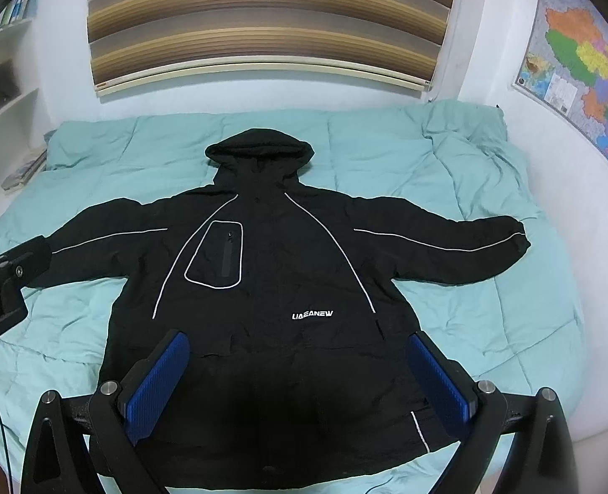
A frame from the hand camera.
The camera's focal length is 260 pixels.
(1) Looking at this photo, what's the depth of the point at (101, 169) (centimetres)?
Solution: 63.8 centimetres.
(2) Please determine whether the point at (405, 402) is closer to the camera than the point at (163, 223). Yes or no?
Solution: Yes.
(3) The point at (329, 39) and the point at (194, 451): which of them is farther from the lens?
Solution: The point at (329, 39).
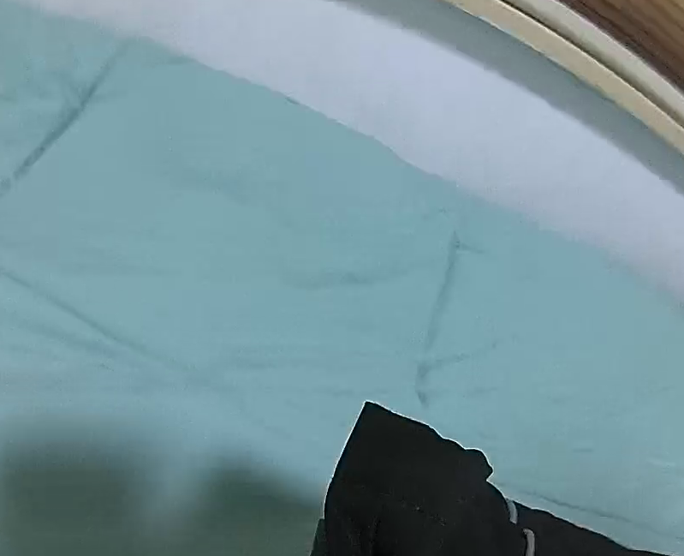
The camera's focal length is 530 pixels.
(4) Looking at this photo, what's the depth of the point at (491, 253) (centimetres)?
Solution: 48.3 centimetres.
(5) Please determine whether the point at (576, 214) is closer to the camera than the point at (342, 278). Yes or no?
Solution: No.
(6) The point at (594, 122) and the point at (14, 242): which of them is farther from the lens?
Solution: The point at (594, 122).
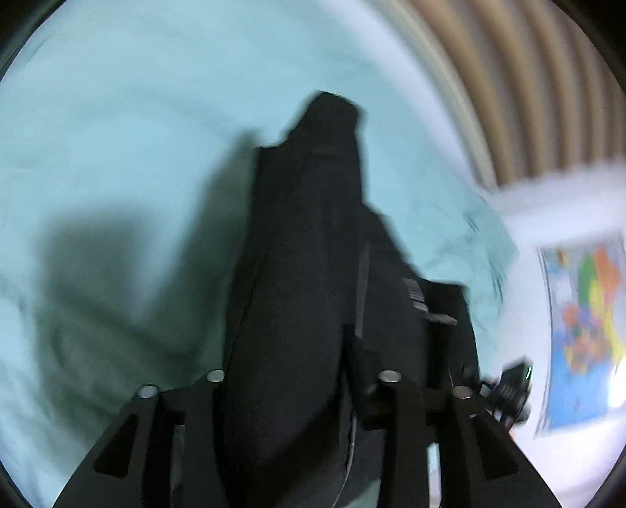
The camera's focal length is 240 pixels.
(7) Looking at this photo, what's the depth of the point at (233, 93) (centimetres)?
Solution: 21.7 centimetres.
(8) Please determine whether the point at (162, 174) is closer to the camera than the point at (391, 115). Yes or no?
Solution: Yes.
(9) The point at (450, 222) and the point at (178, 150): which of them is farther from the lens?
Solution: The point at (450, 222).
